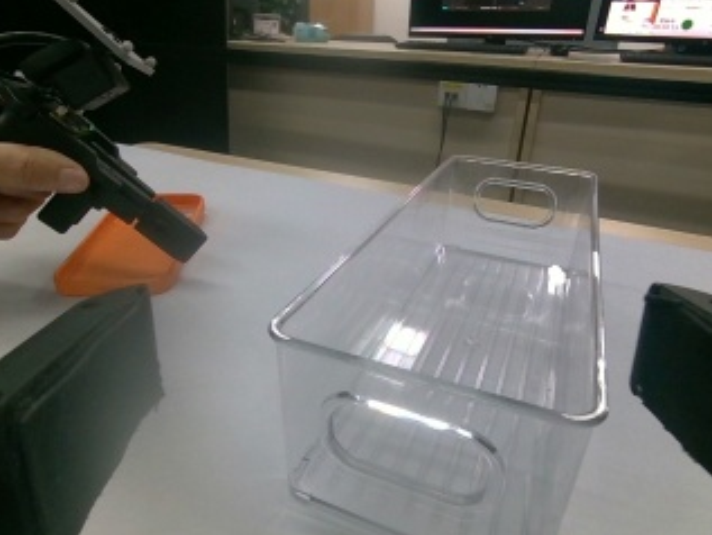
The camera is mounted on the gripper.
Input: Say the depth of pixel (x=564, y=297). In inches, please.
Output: 12.2
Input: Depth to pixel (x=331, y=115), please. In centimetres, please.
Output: 164.5
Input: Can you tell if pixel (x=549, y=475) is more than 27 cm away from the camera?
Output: No.
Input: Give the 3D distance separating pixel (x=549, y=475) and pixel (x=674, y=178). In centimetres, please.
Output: 150.2
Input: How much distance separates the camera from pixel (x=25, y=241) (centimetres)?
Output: 37.7
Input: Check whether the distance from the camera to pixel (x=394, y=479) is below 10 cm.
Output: No.
